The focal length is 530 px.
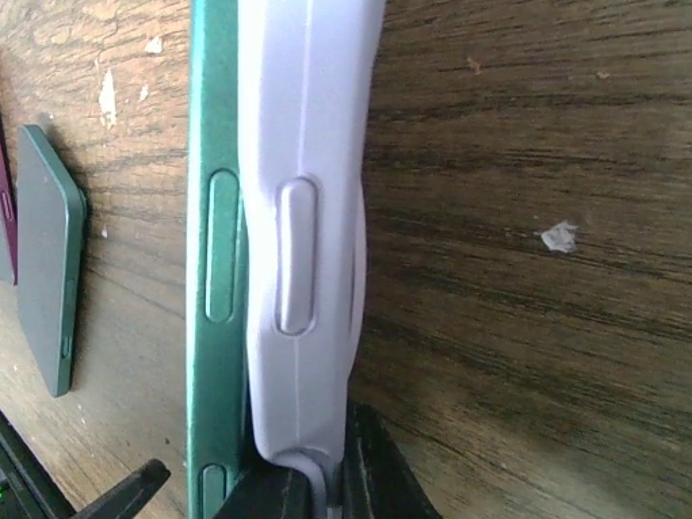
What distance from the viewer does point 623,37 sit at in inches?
3.04

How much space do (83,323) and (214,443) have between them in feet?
0.749

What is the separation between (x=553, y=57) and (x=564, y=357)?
0.050m

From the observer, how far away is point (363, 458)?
2.92 inches

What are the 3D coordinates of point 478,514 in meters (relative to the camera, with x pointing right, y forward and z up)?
(0.027, 0.112, -0.053)

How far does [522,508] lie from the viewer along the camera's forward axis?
104 mm

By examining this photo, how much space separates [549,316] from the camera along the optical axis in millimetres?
93

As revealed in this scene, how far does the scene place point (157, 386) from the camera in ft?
0.696

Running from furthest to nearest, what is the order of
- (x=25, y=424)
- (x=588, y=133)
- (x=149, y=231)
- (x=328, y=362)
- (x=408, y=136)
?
(x=25, y=424) → (x=149, y=231) → (x=408, y=136) → (x=588, y=133) → (x=328, y=362)

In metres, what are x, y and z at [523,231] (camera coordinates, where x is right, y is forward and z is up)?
(0.031, 0.093, 0.005)

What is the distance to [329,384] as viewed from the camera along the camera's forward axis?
0.063 meters

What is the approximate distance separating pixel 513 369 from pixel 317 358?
5.3 cm

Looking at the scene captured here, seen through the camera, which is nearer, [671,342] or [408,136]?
[671,342]

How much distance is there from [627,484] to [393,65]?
8.6 cm

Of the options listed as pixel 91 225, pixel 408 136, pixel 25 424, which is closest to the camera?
pixel 408 136

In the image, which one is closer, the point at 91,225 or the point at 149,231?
the point at 149,231

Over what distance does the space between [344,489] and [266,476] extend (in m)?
0.012

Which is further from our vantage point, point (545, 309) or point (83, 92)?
point (83, 92)

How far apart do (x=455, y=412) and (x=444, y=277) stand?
0.029 meters

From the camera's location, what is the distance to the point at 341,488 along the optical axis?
74mm

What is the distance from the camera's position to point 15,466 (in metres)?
0.436

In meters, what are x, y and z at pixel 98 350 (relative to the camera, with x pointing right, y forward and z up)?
(-0.122, 0.254, -0.045)

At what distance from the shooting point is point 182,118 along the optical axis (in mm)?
162
